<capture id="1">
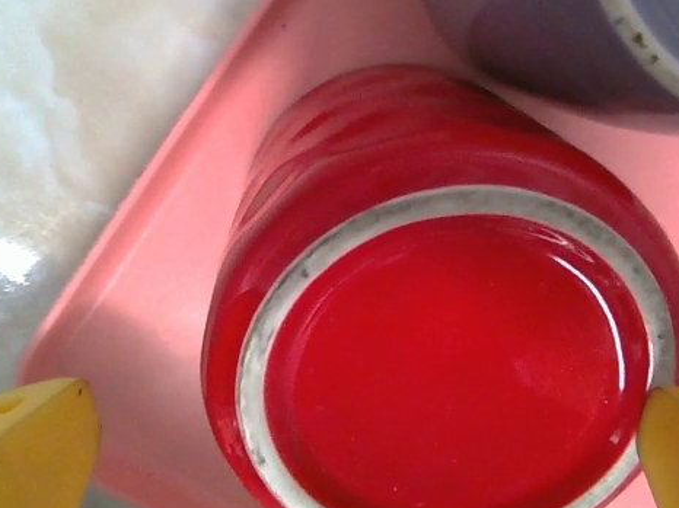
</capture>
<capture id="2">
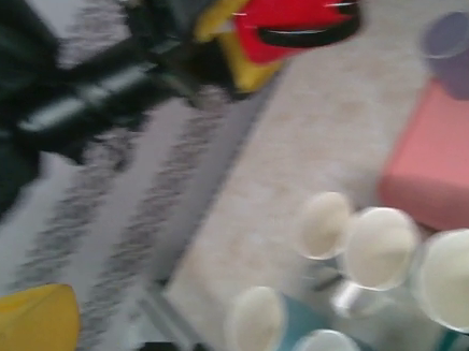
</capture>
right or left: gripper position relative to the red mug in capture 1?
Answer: left
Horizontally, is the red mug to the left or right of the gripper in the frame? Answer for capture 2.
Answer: right
